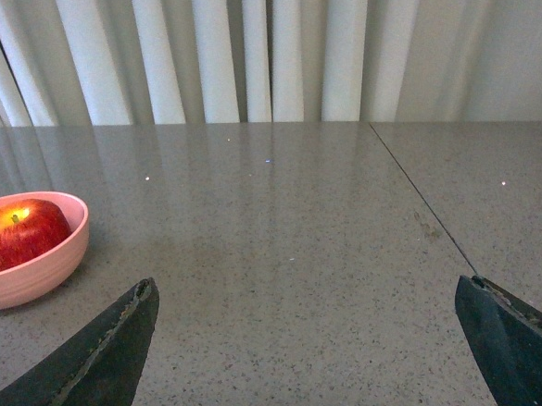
Query: Find the real distance, not the image one, between the point at 385,186 and the point at 49,81. Give it in centimetres.
Result: About 67.2 centimeters.
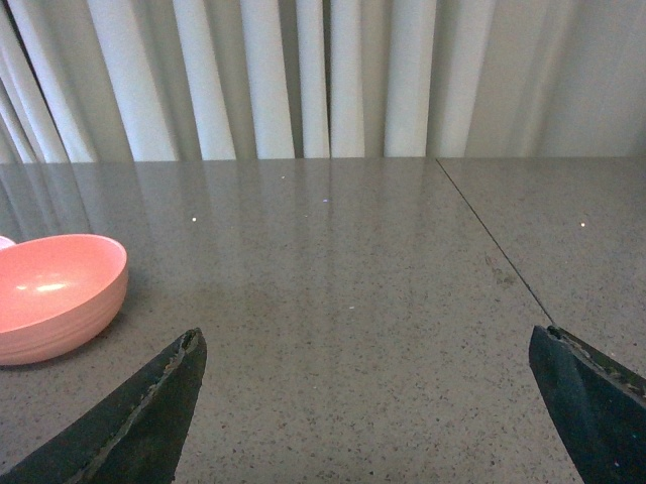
Query: Find the real distance, not the image one, between the bowl near 56,292 and the point at 31,124. Give it in centimetres.
Result: About 50.9 centimeters.
